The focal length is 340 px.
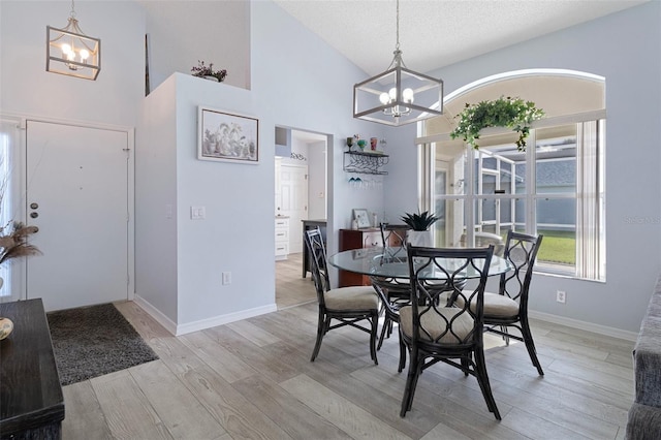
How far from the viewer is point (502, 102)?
3.68 meters

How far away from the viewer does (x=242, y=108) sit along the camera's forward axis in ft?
11.4

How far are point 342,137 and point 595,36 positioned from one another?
2712mm

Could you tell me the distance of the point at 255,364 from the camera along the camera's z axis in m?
2.55

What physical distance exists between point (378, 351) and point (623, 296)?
2263 millimetres

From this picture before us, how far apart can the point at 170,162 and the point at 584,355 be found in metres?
3.85

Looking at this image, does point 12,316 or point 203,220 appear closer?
point 12,316

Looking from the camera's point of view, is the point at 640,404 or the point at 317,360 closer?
the point at 640,404

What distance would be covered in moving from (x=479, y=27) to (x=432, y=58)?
72 centimetres

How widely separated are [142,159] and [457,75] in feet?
12.7

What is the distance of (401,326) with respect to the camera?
219cm

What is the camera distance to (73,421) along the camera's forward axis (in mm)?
1879

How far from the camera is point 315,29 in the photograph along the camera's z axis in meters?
4.04

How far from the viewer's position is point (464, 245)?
4312mm

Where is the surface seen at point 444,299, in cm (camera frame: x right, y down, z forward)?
(135, 94, 409)

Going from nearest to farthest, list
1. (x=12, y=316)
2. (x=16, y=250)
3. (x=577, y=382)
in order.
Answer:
(x=16, y=250) → (x=12, y=316) → (x=577, y=382)

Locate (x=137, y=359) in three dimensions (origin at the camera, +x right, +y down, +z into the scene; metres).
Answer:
(-1.46, 1.06, 2.61)

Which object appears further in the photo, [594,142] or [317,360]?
[594,142]

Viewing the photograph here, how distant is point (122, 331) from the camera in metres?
3.20

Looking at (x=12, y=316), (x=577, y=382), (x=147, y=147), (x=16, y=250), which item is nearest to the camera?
(x=16, y=250)

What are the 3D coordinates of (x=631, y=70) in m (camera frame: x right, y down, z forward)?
(2.61, -1.29, 2.98)

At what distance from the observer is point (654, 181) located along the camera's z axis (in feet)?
9.47

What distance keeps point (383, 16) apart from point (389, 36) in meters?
0.34
